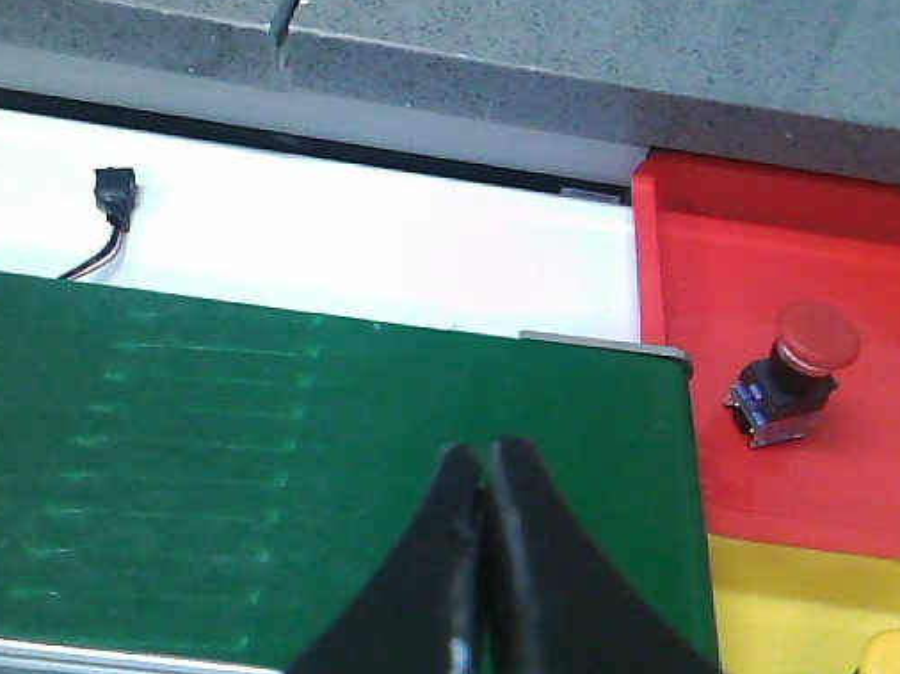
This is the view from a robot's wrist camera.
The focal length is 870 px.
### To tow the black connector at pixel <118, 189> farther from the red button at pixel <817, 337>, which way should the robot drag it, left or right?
Left

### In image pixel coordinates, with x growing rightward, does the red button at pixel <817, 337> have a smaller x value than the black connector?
No

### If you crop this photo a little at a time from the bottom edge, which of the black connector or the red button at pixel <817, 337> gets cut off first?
The red button

